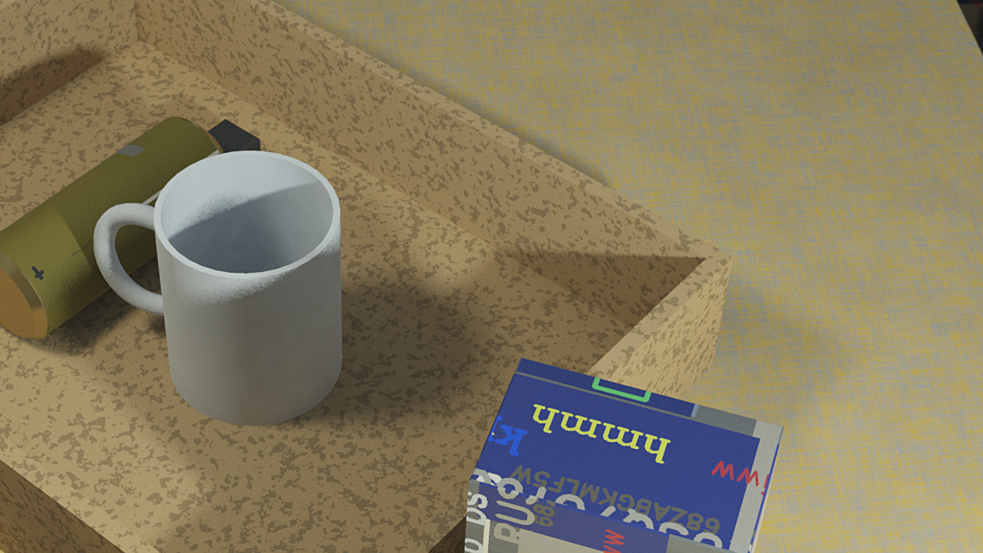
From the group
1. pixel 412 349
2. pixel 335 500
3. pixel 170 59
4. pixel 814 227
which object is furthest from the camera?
pixel 170 59

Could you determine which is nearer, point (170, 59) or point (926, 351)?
point (926, 351)

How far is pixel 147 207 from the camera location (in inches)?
34.72

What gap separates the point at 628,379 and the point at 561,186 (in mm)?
118

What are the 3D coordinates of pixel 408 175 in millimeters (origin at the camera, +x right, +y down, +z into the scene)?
(-43, -53, 1010)

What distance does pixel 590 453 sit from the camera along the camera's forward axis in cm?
68.9

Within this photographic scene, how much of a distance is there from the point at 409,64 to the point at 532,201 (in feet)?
0.600

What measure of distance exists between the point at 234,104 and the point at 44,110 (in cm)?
10.3

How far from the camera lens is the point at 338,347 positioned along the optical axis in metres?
0.917

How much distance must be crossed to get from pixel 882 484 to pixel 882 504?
0.012m

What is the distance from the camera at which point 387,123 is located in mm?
997

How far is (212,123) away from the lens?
41.55 inches

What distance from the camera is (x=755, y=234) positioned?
1.017 m

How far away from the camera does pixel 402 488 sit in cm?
88.4

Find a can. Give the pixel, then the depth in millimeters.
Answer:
[66, 224], 921 millimeters

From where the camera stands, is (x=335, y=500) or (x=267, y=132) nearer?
(x=335, y=500)

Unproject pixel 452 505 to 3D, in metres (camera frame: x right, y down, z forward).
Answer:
(-0.016, 0.094, 0.788)

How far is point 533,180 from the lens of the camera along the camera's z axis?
946mm
